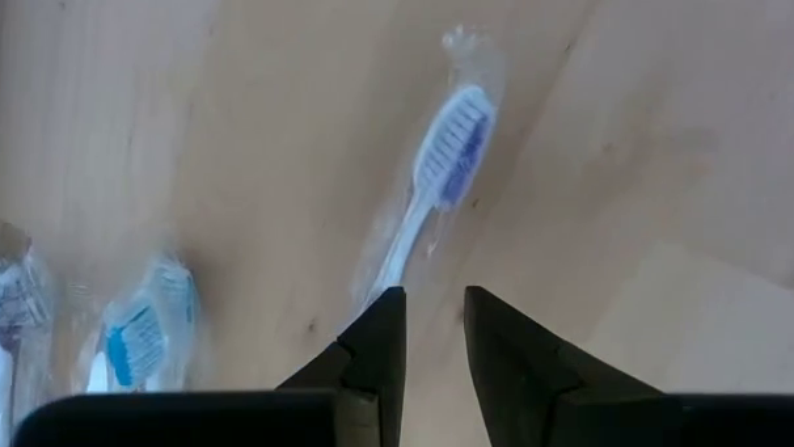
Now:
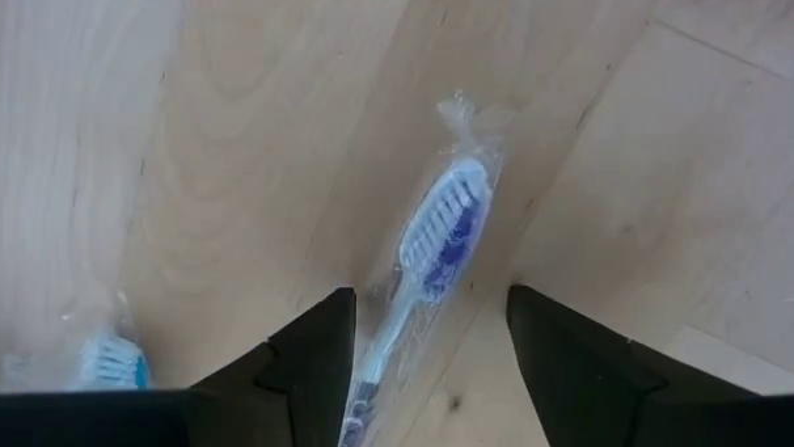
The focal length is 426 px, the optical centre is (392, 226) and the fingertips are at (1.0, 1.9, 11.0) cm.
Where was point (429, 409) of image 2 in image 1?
[440, 319]
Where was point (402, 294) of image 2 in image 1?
[419, 203]
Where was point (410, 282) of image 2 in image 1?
[427, 192]
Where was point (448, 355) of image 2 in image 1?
[459, 261]
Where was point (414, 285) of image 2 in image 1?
[431, 193]
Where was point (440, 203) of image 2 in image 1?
[451, 124]
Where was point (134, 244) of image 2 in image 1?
[183, 175]
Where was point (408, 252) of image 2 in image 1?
[423, 166]
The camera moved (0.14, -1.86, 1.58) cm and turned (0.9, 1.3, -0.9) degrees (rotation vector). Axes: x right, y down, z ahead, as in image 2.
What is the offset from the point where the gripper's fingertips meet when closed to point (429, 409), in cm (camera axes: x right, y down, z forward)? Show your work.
Same point in image 1: (440, 319)
Lens distortion: small
With the camera's turn undone = (440, 319) rotated by (-0.9, -1.3, 0.9) degrees = (429, 326)
Parallax in y = 326 − 409 = -83 px
Pixels from centre = 326 − 226 = 100 px
Depth = (focal length × move down − pixels from centre × move ahead) ÷ parallax = (426 × (-1.86) − 100 × 1.58) ÷ (-83) = (-792.36 − 158) ÷ (-83) = -950.36 ÷ (-83) = 11.5 cm
Right of the camera = (x − centre x) × depth ÷ focal length = (429 − 392) × 11.5 ÷ 426 = 1.0 cm
Down from the camera = (y − centre y) × depth ÷ focal length = (409 − 226) × 11.5 ÷ 426 = 4.9 cm
From the fingertips = (right, down, depth) − fingertips = (1.0, 4.9, 11.5) − (1.0, 1.9, 11.0) = (0.0, 3.0, 0.5) cm
Between the fingers? no
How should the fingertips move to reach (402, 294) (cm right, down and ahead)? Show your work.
Same point in image 1: (419, 203)
Lens distortion: small
With the camera's turn undone = (419, 203) rotated by (-0.9, -1.3, 0.9) degrees = (410, 210)
Parallax in y = 210 − 294 = -84 px
Pixels from centre = 210 − 226 = -16 px
Depth = (focal length × move down − pixels from centre × move ahead) ÷ parallax = (426 × (-1.86) − (-16) × 1.58) ÷ (-84) = (-792.36 − (-25.28)) ÷ (-84) = -767.08 ÷ (-84) = 9.1 cm
Right of the camera = (x − centre x) × depth ÷ focal length = (402 − 392) × 9.1 ÷ 426 = 0.2 cm
Down from the camera = (y − centre y) × depth ÷ focal length = (294 − 226) × 9.1 ÷ 426 = 1.5 cm
From the fingertips = (right, down, depth) − fingertips = (0.2, 1.5, 9.1) − (1.0, 1.9, 11.0) = (-0.8, -0.4, -1.9) cm
Between the fingers? maybe
